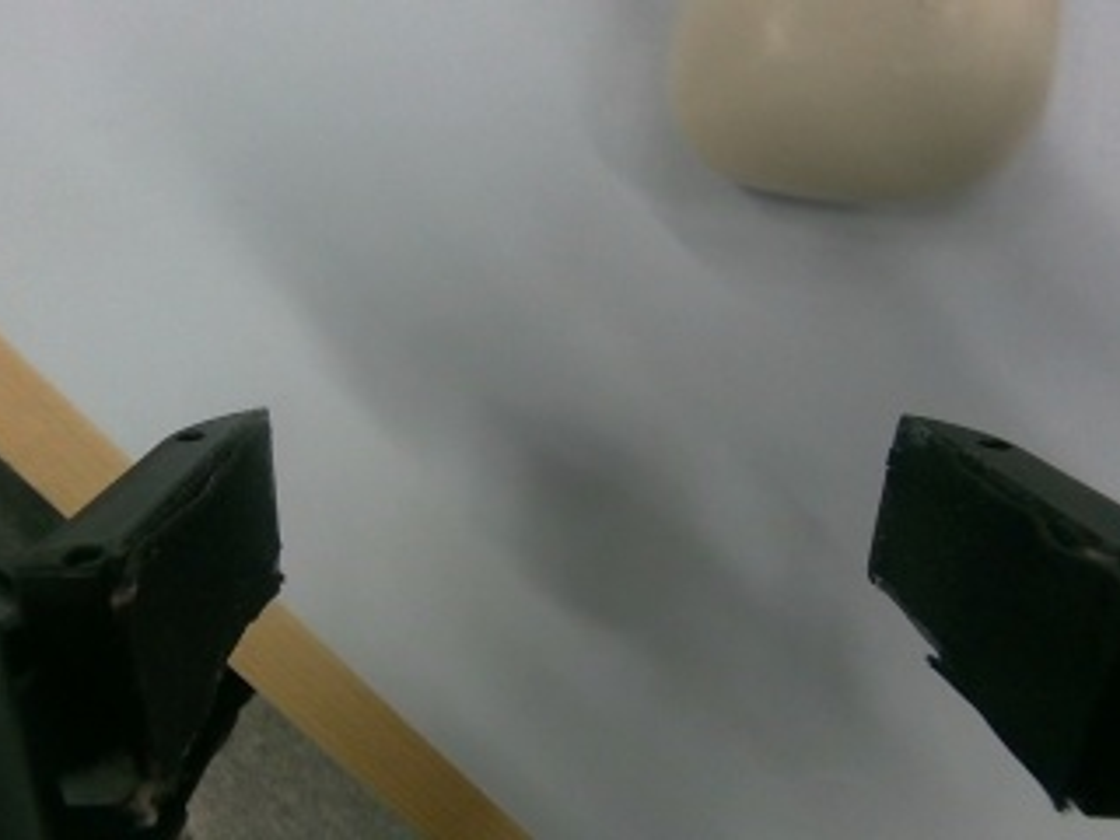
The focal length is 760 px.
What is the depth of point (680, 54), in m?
0.11
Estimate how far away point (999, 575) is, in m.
0.07
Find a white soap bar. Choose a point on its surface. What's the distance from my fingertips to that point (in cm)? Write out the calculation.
Where the fingertips would meet: at (559, 463), depth: about 11.2 cm
White soap bar: at (859, 99), depth: about 9.6 cm
Ahead = object depth - fingertip depth = 9.6 - 11.2 = -1.6 cm
Right of the fingertips: about 3.7 cm
Down from the fingertips: about -4.7 cm
Distance = sqrt(ahead^2 + right^2 + down^2) = sqrt((-1.6)^2 + 3.7^2 + (-4.7)^2) = 6.2 cm
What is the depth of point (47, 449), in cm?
15.0
